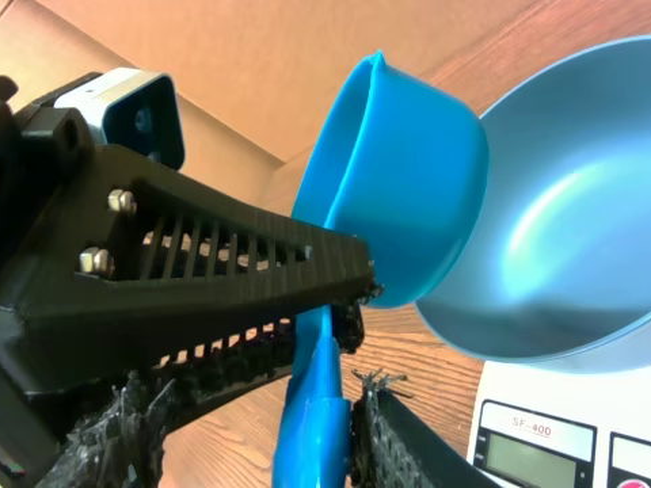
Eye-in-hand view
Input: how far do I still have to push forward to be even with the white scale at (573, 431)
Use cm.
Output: Roughly 9.2 cm
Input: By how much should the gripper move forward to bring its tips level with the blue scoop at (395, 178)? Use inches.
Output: Roughly 1.9 in
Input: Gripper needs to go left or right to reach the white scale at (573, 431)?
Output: Right
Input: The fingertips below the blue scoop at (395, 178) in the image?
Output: Yes
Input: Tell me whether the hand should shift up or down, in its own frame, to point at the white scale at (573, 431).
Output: Down
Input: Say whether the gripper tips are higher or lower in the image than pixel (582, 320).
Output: Lower
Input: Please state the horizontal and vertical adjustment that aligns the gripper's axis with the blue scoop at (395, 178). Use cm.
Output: Right by 3.6 cm, then up by 3.6 cm
